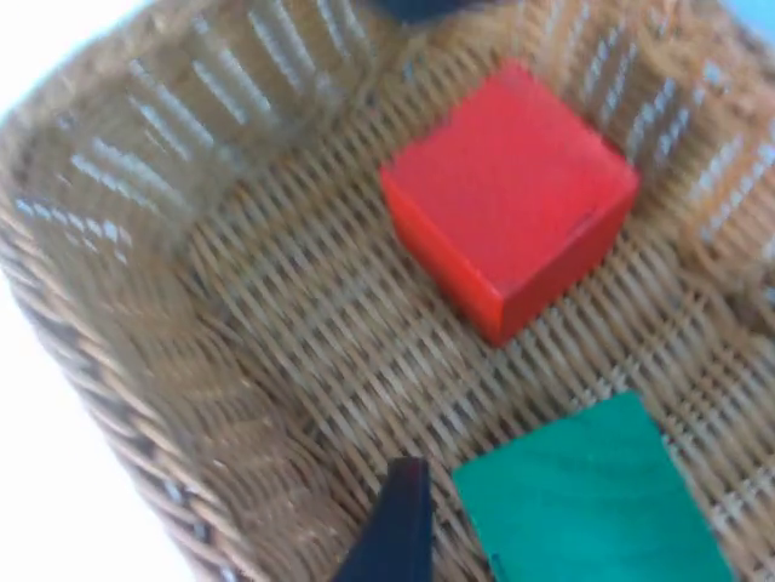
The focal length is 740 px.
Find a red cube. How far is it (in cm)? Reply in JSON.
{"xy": [509, 194], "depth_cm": 19.3}
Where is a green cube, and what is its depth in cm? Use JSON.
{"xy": [593, 497], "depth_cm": 17.3}
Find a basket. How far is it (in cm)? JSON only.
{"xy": [145, 303], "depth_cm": 22.8}
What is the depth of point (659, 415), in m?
0.224
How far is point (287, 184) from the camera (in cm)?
25.8
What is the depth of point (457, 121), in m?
0.200
